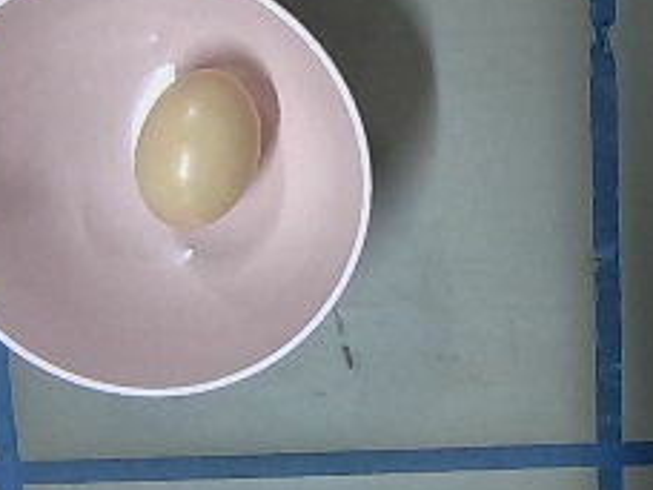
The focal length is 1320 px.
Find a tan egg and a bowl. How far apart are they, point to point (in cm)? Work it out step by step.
Tan egg: at (201, 133), depth ~ 44.4 cm
Bowl: at (118, 302), depth ~ 46.2 cm
Gap in the image plane ~ 6.8 cm
Depth gap = 46.2 - 44.4 = 1.8 cm
Distance = sqrt(gap in the image plane**2 + depth gap**2) = sqrt(6.8**2 + 1.8**2) = 7.0 cm
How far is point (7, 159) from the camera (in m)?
0.455
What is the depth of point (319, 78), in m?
0.451
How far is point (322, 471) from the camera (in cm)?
50.4
